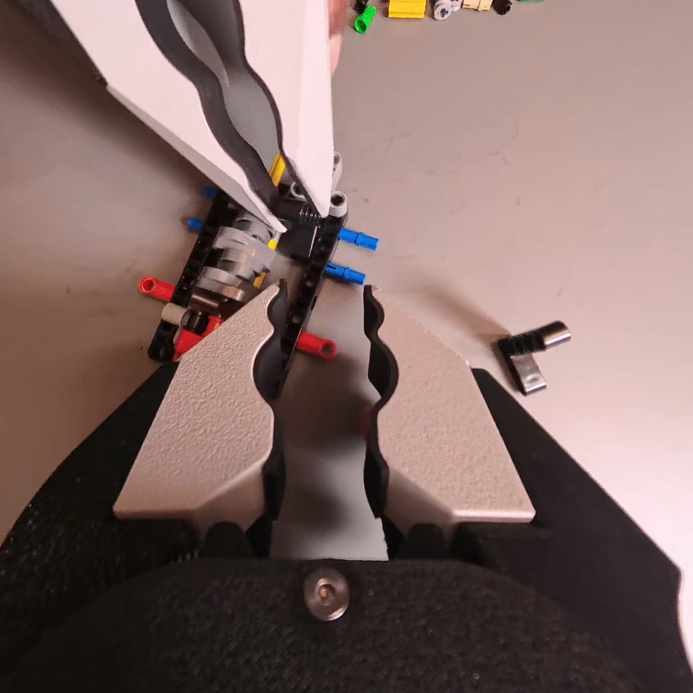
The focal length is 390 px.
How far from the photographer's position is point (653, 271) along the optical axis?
6.20 inches

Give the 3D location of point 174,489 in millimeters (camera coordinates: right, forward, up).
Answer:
(-30, 66, -24)

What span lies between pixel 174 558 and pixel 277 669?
0.075 ft

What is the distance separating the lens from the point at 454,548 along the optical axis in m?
0.07

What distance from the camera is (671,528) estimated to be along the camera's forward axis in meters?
0.15

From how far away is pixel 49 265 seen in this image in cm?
16.9

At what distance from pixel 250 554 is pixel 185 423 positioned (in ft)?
0.10

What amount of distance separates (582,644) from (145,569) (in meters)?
0.06

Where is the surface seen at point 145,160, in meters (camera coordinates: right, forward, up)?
(-0.095, 0.172, 0.089)

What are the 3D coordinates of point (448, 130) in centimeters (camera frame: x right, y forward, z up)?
(4.5, 16.7, 9.6)

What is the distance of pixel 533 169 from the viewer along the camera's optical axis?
0.16 metres

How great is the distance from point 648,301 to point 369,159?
127 mm

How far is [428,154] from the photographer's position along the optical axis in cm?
16.6

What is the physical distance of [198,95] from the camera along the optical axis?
0.327ft

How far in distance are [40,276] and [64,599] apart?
17.0 centimetres

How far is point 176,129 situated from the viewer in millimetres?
105

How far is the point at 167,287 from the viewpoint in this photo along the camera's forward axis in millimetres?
159

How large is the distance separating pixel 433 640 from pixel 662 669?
0.092 ft
